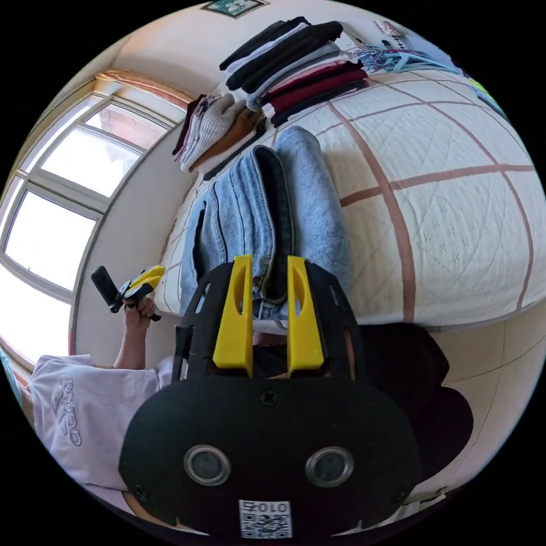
Q: Compute the depth of the surface at (201, 237) in camera coordinates.
1. 10.6 in
2. 15.5 in
A: 1. 10.6 in
Q: depth from camera for the surface at (265, 261)
1. 18.0 in
2. 7.4 in
3. 11.5 in
A: 2. 7.4 in
Q: Could you estimate how far the surface at (321, 350) is from the camera?
1. 2.5 in
2. 4.6 in
A: 1. 2.5 in
Q: How far is the surface at (316, 230) from the surface at (265, 261)?
1. 0.7 in
2. 1.3 in
3. 2.7 in
4. 5.6 in
A: 3. 2.7 in
Q: camera distance: the surface at (316, 230) less than the surface at (147, 233)?
1. Yes
2. No
A: 1. Yes
Q: is the surface at (281, 230) behind the surface at (233, 143) depth-wise
1. No
2. Yes
A: 1. No
Q: I need the actual distance from the surface at (147, 233) to the surface at (233, 143), not the on-screen one.
1. 38.5 in
2. 82.5 in
A: 1. 38.5 in
